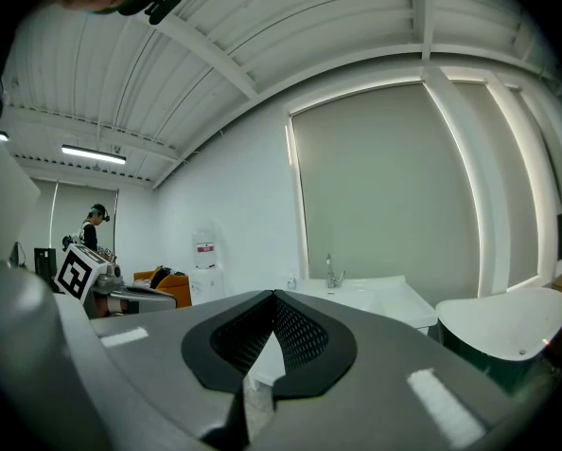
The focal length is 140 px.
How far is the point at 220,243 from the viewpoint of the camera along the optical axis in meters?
1.600

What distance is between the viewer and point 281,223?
4.031 feet

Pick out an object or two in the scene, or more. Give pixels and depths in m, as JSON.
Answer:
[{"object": "sink", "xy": [360, 292], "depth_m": 0.831}]

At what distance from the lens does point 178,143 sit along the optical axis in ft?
6.325

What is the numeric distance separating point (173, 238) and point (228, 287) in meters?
1.702

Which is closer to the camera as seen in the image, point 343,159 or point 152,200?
point 343,159

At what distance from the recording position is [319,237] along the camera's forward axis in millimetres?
1230

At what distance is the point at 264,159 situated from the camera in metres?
1.354

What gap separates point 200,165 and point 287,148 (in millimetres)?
1525

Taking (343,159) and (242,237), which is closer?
(343,159)

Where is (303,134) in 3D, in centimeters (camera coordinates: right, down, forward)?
(23.6, -94.9, 133.5)

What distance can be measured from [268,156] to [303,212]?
0.653 m

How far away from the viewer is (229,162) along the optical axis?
5.285 ft

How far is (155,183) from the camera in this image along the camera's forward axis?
2846 mm

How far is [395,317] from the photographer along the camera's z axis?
18.49 inches

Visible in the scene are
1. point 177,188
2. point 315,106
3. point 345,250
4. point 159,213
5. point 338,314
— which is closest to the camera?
point 338,314

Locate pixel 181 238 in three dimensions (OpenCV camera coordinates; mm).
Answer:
(-1700, 224, 2141)

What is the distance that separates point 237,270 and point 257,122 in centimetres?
167.8
